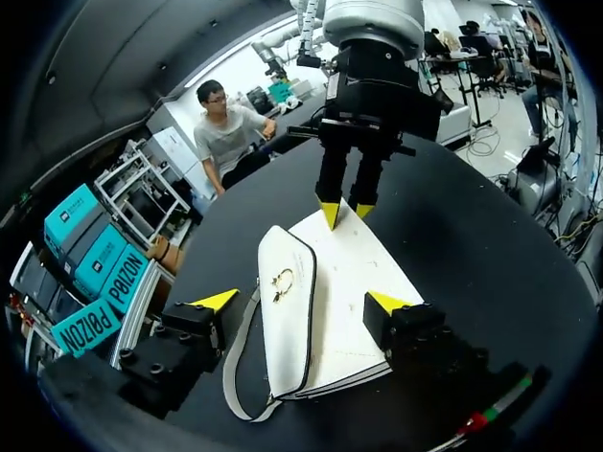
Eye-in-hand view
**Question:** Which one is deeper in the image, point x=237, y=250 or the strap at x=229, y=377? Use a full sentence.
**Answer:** Of the strap at x=229, y=377 and point x=237, y=250, the one farther from the camera is point x=237, y=250.

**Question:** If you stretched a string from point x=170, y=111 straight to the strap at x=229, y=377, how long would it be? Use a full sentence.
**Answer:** The distance separating point x=170, y=111 and the strap at x=229, y=377 is roughly 529.6cm.

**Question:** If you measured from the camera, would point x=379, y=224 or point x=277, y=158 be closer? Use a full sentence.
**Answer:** Between point x=379, y=224 and point x=277, y=158, the lens is nearest to point x=379, y=224.

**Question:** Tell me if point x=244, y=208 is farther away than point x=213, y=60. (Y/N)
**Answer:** N

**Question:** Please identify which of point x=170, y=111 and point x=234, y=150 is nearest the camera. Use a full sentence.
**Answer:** From the camera's viewpoint, the closer of point x=170, y=111 and point x=234, y=150 is point x=234, y=150.

